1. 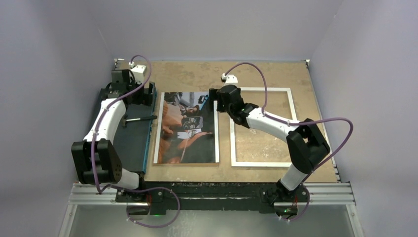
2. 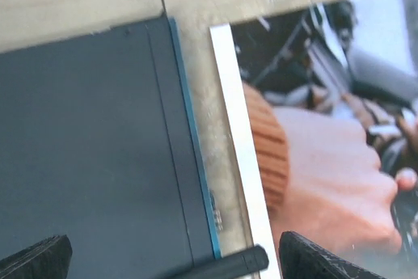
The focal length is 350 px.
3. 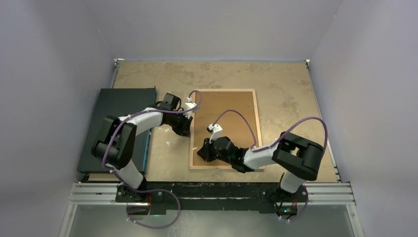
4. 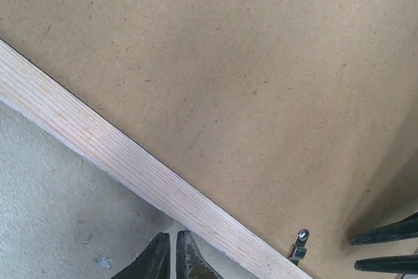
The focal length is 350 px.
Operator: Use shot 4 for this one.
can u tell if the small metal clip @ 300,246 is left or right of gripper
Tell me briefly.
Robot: Right for the small metal clip @ 300,246.
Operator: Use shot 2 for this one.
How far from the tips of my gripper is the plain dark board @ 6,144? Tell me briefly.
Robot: It measures 17 cm.
